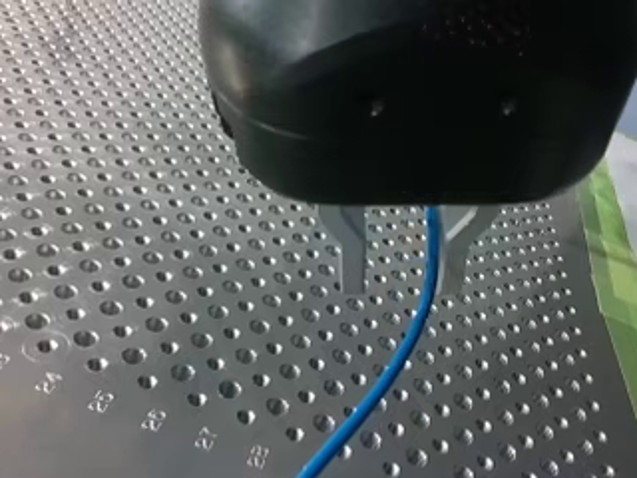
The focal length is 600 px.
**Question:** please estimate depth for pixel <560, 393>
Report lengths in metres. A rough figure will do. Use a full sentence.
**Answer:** The range from the camera to pixel <560, 393> is 0.30 metres.

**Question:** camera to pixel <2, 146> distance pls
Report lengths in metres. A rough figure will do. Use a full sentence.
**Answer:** In this image, the depth of pixel <2, 146> is roughly 0.33 metres.

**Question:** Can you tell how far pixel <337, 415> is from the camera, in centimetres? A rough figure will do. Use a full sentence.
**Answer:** Pixel <337, 415> lies at roughly 25 centimetres from the camera.

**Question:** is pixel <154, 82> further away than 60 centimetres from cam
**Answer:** nope

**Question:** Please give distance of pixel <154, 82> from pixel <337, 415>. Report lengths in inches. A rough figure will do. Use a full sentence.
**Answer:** The segment joining pixel <154, 82> and pixel <337, 415> has a length of 12 inches.

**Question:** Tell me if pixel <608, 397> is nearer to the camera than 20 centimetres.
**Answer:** nope

